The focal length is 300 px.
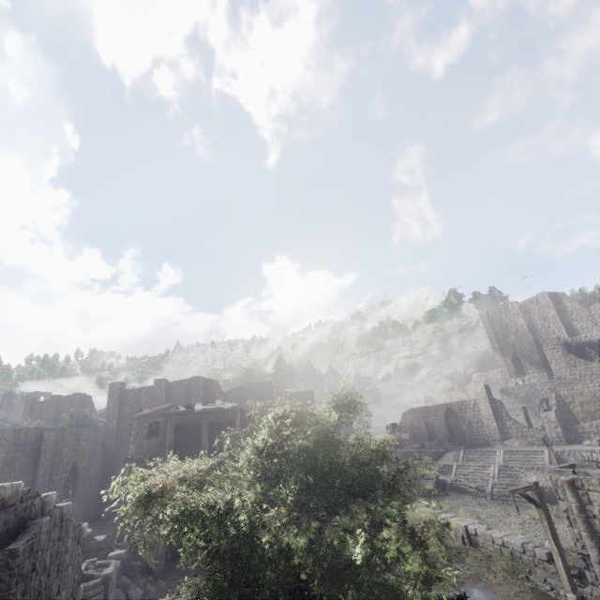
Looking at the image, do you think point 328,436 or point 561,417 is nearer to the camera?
point 328,436

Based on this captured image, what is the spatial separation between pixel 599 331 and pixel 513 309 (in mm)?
12070

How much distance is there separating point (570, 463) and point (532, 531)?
8.31m

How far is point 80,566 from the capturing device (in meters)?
10.4

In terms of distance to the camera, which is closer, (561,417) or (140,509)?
(140,509)

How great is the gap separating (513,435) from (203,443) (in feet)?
103

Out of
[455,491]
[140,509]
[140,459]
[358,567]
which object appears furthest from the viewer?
[455,491]

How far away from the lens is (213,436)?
75.0ft

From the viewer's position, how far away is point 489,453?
29625 millimetres

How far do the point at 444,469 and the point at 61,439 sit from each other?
120ft

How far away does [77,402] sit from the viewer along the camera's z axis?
53.8 m

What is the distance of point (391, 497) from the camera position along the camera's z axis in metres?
7.16

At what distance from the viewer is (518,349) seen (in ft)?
161

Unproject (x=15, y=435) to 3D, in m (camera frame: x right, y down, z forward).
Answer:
(-20.14, 9.59, 21.23)

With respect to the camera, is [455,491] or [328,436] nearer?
[328,436]

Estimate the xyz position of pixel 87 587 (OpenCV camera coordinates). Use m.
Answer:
(-8.63, 11.68, 12.20)

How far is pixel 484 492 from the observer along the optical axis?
2650cm

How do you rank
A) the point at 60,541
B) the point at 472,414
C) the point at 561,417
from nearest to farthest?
the point at 60,541 < the point at 561,417 < the point at 472,414

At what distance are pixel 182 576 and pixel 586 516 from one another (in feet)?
66.1

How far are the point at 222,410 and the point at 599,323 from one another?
5121 centimetres

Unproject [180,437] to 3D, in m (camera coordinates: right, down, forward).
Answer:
(-8.87, 10.19, 22.25)

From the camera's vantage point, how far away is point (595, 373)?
3447cm

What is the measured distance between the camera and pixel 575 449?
981 inches
